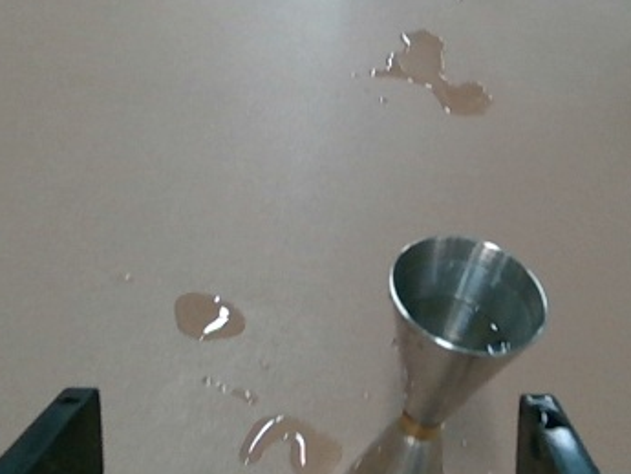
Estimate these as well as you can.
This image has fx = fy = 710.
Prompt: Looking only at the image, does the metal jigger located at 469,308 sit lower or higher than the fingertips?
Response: higher

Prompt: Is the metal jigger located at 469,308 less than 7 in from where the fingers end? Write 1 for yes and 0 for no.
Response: 1

